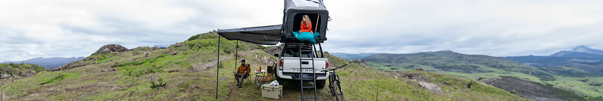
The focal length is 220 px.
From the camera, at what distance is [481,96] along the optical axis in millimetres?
16559

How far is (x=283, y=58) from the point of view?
24.2ft

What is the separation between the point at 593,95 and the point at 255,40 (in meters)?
81.1

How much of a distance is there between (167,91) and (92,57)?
86.8 feet

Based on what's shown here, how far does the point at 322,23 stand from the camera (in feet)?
26.5

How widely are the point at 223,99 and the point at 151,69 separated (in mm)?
10440

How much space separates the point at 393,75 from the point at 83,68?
31.1 metres

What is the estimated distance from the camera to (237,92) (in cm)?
862

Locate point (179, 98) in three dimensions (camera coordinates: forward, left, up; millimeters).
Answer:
(7577, 4237, -1649)

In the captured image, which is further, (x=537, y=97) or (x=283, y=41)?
(x=537, y=97)

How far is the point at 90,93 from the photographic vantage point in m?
8.53

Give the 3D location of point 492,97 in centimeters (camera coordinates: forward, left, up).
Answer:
(1752, -1450, -353)

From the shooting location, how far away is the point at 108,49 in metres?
31.5

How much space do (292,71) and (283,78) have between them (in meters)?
0.36

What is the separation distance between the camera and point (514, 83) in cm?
4410

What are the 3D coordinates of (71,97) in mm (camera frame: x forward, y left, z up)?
(7866, 8408, -1725)

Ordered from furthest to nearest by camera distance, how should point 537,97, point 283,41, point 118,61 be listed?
point 537,97, point 118,61, point 283,41

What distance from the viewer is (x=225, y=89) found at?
9.03 m

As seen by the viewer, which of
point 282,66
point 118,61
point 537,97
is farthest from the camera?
point 537,97

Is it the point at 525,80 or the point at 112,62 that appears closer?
the point at 112,62

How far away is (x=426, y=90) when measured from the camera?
13594 millimetres

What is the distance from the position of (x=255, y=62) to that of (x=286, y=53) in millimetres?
13304
